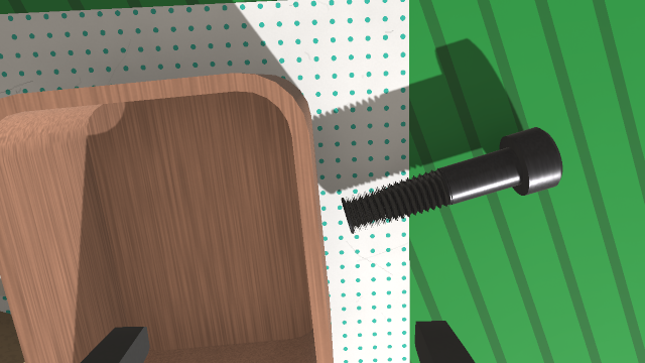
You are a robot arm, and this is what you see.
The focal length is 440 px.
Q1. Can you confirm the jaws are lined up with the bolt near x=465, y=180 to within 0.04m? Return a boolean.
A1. false

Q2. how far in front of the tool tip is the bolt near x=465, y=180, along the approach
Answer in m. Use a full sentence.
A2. Along where the gripper points, the separation between its tips and the bolt near x=465, y=180 is 0.107m.

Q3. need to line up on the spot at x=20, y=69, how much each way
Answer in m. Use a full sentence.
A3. Relative to where the gripper currently aims, the spot at x=20, y=69 lies 0.139m to the left and 0.059m up.

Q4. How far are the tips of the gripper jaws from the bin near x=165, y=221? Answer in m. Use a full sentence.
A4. From the end effector fingertips to the bin near x=165, y=221 it is 0.148m.

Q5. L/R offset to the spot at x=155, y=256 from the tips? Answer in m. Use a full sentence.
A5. In the left-right direction, the spot at x=155, y=256 is displaced from the claw by 0.080m to the left.

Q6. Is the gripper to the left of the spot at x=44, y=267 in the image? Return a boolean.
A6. false

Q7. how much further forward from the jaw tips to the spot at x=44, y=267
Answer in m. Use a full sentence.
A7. Counting only the direction the gripper points, the spot at x=44, y=267 is ahead of the jaw tips by 0.072m.

